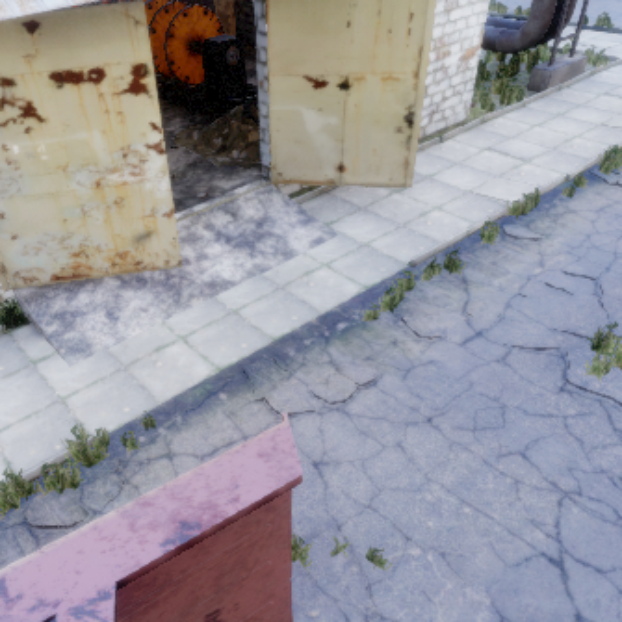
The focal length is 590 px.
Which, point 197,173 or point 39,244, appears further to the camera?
point 197,173

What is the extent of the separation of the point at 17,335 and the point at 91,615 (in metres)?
7.53

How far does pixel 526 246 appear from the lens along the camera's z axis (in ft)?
36.2

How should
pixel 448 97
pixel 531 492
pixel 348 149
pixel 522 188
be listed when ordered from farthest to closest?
pixel 448 97 → pixel 522 188 → pixel 348 149 → pixel 531 492

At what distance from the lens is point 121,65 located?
25.5 feet

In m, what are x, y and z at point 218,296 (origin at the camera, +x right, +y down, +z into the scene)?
(-1.58, -0.22, 9.75)

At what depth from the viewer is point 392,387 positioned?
26.5ft

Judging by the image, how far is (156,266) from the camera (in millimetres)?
9563

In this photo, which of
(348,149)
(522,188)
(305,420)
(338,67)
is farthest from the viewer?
(522,188)

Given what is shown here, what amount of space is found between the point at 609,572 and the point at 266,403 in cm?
411

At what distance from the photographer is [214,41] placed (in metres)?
15.3

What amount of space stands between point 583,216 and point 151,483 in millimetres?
9365

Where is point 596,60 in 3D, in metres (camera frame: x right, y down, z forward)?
(8.09, -7.15, 19.06)

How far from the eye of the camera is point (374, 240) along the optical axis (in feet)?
36.8

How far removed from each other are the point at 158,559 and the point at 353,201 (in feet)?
34.5

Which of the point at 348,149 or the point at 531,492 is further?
the point at 348,149

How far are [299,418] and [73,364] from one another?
11.4 ft

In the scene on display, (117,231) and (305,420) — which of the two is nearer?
(305,420)

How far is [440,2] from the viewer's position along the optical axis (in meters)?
13.5

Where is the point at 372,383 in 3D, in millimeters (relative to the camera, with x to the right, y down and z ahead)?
(780, 1005, 8142)

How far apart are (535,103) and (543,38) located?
2.51 meters

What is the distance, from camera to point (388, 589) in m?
5.77

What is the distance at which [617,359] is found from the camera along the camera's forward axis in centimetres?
836
